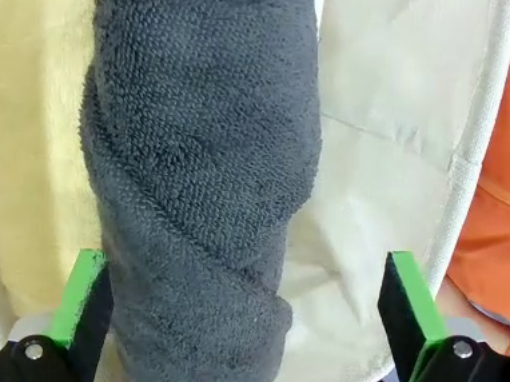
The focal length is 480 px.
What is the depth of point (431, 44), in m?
0.234
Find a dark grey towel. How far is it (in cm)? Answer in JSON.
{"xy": [202, 139], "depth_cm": 13.8}
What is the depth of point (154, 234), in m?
0.152
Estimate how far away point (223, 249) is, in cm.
15.3
